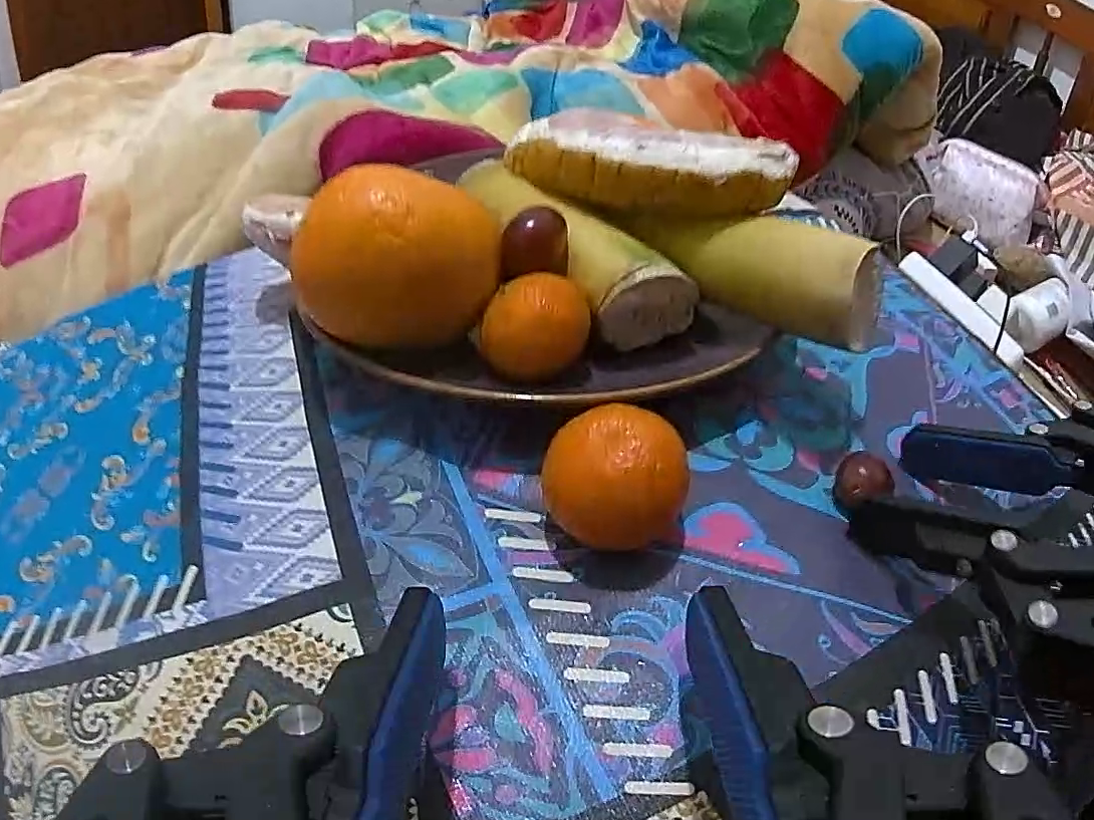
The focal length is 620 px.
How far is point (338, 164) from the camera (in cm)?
38.1
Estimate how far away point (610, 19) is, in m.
0.708
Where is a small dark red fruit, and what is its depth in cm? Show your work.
Location: (535, 236)
Edges: (502, 244), (567, 240)
Size in pixels = sqrt((567 - 502)^2 + (244 - 240)^2) = 65 px
Actual size ≈ 2.0 cm
Distance = focal length * actual size / size in pixels = 620 * 2.0 / 65 = 19.1 cm
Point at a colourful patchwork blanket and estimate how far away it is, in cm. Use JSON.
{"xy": [111, 173], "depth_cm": 37.0}
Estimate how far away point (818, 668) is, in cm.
13.5
